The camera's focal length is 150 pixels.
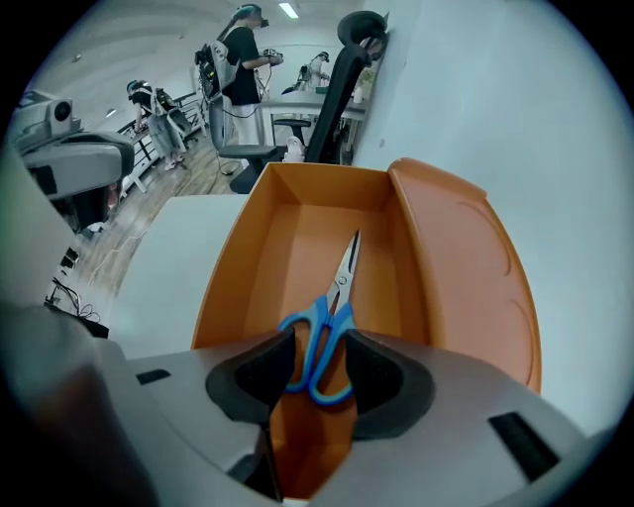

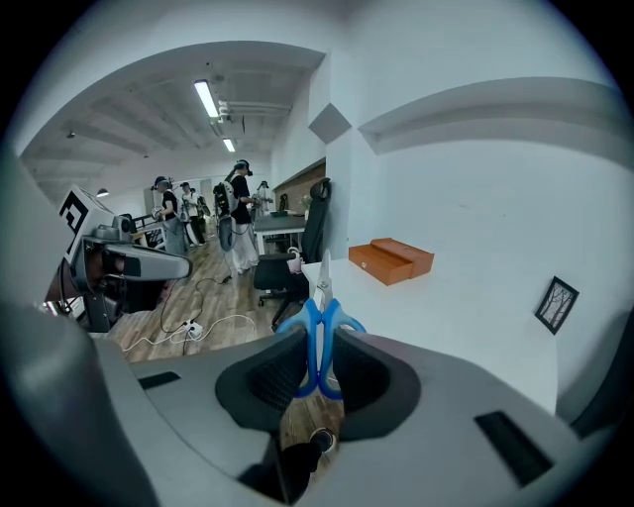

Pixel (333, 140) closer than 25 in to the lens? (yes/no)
no

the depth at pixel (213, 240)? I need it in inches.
160.6

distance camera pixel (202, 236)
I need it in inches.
140.6

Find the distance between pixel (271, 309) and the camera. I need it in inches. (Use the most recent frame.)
58.6

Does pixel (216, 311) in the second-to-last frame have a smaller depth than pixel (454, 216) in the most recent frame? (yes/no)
yes

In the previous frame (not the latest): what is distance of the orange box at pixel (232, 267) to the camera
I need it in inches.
4.0

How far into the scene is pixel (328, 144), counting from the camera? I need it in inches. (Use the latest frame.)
43.4

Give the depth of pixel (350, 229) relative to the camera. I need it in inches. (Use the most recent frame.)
40.0

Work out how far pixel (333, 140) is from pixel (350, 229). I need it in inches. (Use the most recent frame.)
29.1

